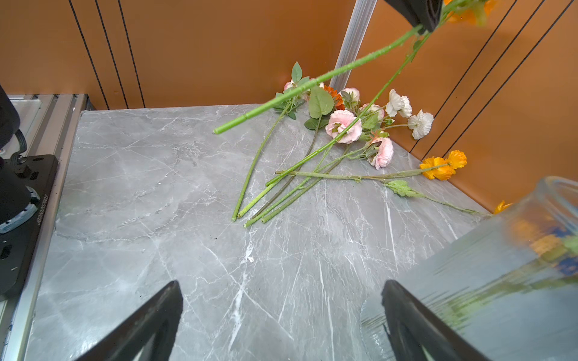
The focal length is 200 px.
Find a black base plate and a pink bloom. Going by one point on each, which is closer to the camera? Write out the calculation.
Black base plate: pixel (47, 162), depth ~ 28.9 cm
Pink bloom: pixel (384, 155), depth ~ 44.3 cm
Comparison: 28.9 < 44.3
Closer to the camera: black base plate
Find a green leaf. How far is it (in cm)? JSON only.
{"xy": [296, 73], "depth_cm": 62.4}
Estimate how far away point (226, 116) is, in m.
0.498
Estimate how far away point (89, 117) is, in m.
0.393
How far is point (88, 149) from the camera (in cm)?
33.4
